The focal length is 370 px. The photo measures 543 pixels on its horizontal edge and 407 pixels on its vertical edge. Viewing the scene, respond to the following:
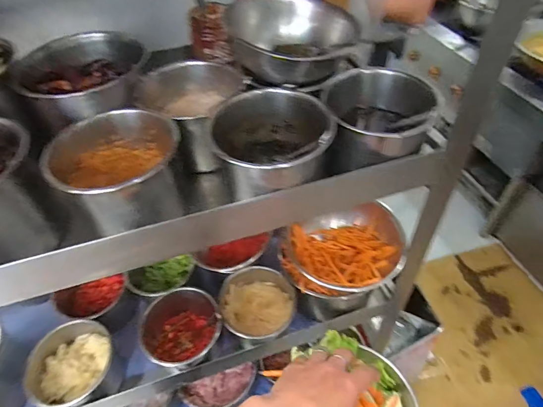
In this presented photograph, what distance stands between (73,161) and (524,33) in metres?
1.862

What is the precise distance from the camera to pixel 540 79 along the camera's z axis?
1.278 metres

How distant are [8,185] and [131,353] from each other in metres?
0.399

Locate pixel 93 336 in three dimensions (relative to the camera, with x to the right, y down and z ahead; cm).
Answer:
(-28.8, 21.5, 60.0)

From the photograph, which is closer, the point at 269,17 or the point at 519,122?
the point at 269,17

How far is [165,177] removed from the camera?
352mm

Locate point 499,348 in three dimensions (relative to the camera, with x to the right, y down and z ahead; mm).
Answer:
(890, 565, 1448)

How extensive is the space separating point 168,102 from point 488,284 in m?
1.684

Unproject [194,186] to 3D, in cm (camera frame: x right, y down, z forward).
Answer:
(-9.4, -2.1, 45.4)

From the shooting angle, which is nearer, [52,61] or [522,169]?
[52,61]

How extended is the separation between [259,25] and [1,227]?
33.6cm

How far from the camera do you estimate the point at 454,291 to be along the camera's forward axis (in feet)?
5.296

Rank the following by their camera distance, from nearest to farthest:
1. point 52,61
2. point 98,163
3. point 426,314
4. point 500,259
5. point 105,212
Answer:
point 105,212
point 98,163
point 52,61
point 426,314
point 500,259

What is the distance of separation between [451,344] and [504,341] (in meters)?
0.215

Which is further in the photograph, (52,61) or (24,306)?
(24,306)

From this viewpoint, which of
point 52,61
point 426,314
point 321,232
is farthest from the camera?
point 426,314

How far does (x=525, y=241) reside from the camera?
1.594 metres

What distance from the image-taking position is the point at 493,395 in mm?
1339

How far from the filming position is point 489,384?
4.477ft

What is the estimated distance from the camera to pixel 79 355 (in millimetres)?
579

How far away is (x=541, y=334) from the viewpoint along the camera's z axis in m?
1.457

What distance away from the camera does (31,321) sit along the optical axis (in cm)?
67.2

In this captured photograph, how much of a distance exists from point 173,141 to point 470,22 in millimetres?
1772
